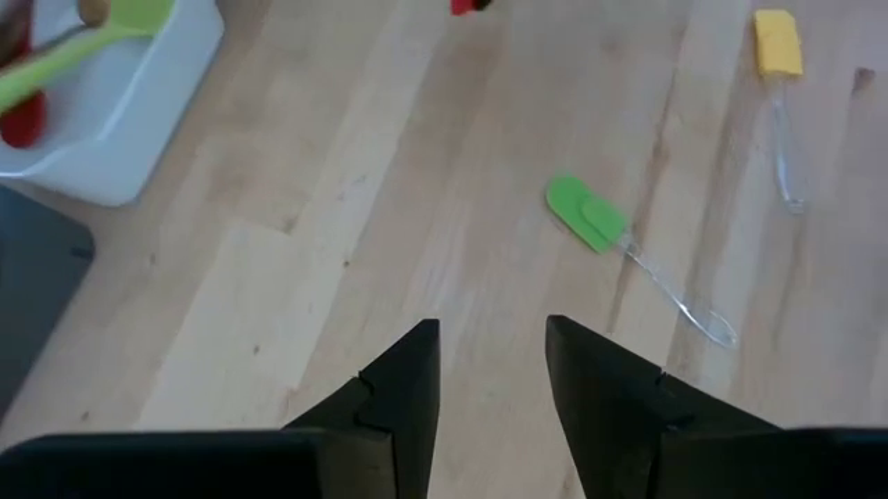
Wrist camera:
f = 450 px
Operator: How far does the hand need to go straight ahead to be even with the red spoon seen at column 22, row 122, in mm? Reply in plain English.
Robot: The remaining forward travel before the fingers are even with the red spoon seen at column 22, row 122 is 241 millimetres.
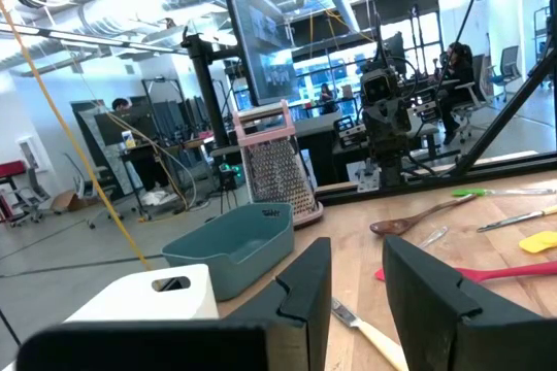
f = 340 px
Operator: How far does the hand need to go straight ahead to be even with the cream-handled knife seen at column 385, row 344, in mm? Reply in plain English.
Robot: The remaining forward travel before the fingers are even with the cream-handled knife seen at column 385, row 344 is 161 millimetres.
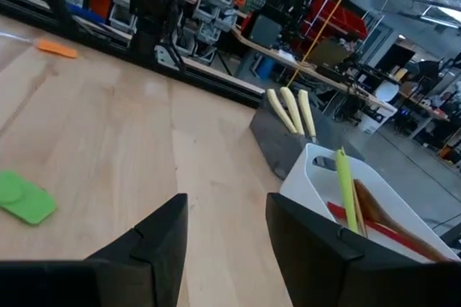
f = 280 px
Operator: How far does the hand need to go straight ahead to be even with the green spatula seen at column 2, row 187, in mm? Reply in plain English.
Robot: The remaining forward travel before the fingers are even with the green spatula seen at column 2, row 187 is 108 millimetres.
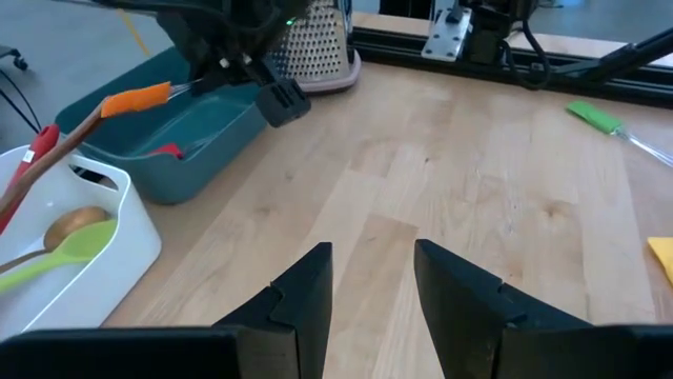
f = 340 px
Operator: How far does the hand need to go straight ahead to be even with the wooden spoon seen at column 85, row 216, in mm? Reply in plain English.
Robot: The remaining forward travel before the fingers are even with the wooden spoon seen at column 85, row 216 is 200 millimetres.
